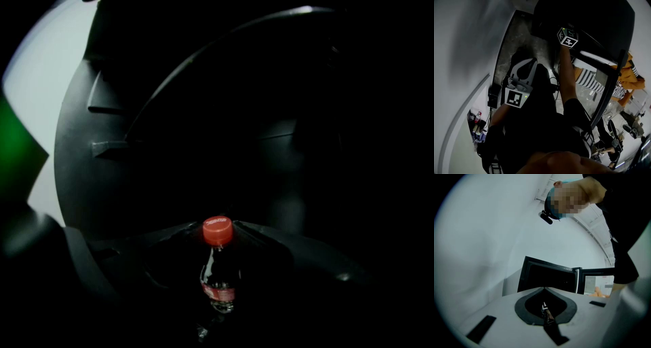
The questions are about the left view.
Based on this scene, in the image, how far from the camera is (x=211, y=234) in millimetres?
89
